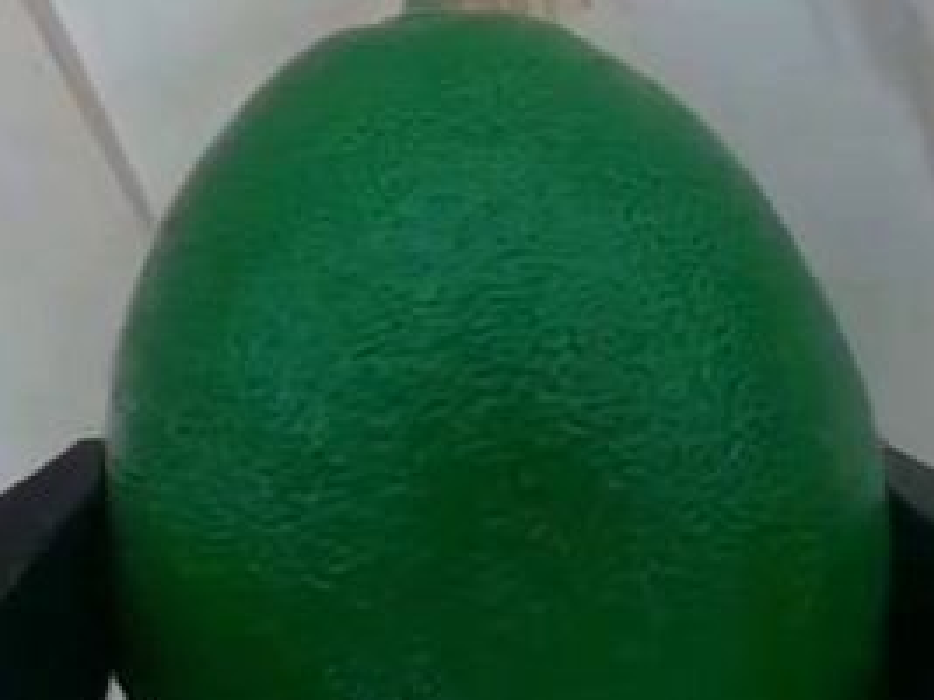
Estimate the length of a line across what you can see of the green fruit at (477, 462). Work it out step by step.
Real span ~ 5.9 cm
Edges: (110, 462), (876, 462)
Span in the image = 876 - 110 = 766 px
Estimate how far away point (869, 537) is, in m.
0.084
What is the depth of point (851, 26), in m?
0.127
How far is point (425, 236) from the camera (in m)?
0.080
